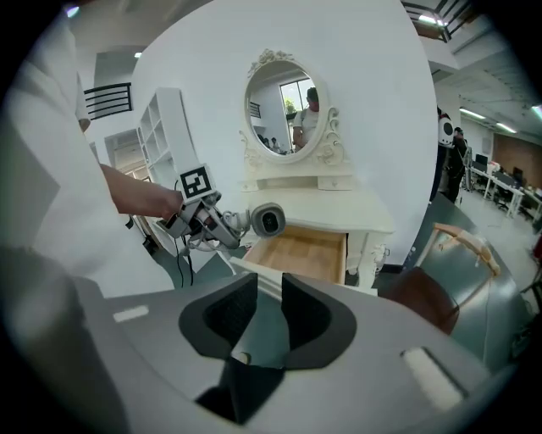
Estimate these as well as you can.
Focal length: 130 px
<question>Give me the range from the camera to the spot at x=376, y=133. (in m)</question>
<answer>About 0.487 meters.</answer>
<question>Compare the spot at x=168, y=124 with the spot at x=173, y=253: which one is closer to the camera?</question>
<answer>The spot at x=168, y=124.</answer>
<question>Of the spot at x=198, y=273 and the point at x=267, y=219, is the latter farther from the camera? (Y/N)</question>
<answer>N.</answer>
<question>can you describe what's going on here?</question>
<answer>someone in a white top is reaching a hand-held device with a square black and white marker toward a white vanity table with an open drawer. an ornate oval mirror stands on the table, and there's a chair to the right. more people and desks can be seen in the bright room behind.</answer>
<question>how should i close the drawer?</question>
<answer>push its front gently and evenly</answer>
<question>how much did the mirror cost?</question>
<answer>i can't tell the mirror's price from a photo.</answer>
